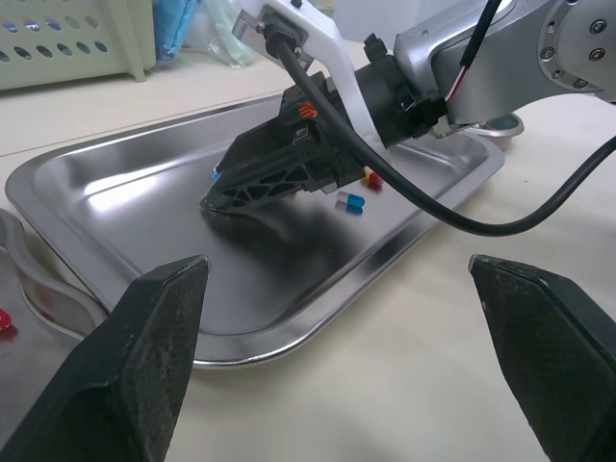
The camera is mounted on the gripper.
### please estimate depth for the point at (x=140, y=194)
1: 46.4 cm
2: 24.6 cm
2

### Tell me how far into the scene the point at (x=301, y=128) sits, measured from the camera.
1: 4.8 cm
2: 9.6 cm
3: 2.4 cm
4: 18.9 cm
4

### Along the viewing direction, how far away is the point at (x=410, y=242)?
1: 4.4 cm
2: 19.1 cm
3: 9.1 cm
2

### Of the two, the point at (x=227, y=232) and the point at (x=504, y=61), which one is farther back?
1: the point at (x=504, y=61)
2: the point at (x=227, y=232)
2

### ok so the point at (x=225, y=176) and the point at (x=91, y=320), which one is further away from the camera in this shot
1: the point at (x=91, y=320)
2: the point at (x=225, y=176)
2

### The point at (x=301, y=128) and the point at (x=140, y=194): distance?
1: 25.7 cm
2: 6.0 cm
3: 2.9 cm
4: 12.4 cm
4

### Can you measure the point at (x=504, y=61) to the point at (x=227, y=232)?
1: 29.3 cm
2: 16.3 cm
2

